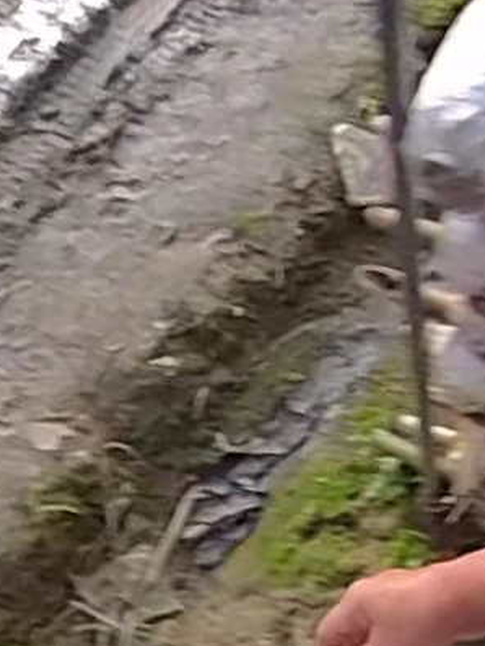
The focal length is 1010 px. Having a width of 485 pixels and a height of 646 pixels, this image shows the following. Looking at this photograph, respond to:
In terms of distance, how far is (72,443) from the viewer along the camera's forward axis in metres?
1.611

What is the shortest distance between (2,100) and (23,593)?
1.076 m

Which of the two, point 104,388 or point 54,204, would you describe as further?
point 54,204

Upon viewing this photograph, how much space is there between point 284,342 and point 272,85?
0.570 meters

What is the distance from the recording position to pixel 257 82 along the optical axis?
6.738 ft

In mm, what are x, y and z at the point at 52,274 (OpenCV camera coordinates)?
(-332, -85, 1791)

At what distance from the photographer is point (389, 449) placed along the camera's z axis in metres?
1.472

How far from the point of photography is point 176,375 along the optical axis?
1.701 meters

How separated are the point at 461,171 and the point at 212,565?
923 millimetres

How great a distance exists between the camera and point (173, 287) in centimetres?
176.1

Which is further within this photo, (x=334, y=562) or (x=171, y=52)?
(x=171, y=52)

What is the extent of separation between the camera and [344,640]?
617 millimetres

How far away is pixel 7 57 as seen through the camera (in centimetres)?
219.4

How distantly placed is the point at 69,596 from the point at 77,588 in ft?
0.060

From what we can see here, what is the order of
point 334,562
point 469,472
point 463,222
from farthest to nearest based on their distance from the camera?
1. point 334,562
2. point 469,472
3. point 463,222

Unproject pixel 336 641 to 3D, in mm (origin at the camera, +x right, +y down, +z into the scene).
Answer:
(58, 199, 621)

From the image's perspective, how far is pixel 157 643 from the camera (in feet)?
4.944

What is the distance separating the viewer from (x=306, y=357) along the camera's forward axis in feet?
5.891

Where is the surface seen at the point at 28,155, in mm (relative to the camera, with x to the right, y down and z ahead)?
(-424, -333, 2033)

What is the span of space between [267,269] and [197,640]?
26.19 inches

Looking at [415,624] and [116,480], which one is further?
[116,480]

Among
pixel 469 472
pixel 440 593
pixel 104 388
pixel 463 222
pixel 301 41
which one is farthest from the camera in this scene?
pixel 301 41

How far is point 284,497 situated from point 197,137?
754 millimetres
